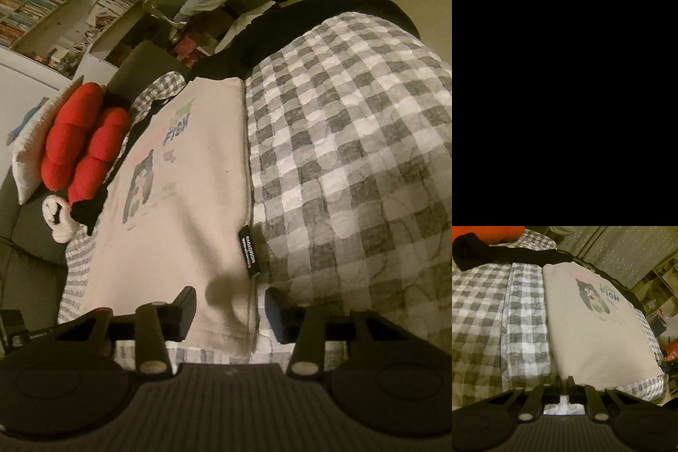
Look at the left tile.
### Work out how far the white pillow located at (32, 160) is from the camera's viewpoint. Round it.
About 59 centimetres.

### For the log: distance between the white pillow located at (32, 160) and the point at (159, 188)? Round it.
Around 56 centimetres.

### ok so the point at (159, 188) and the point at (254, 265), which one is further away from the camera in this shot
The point at (159, 188) is the farther one.

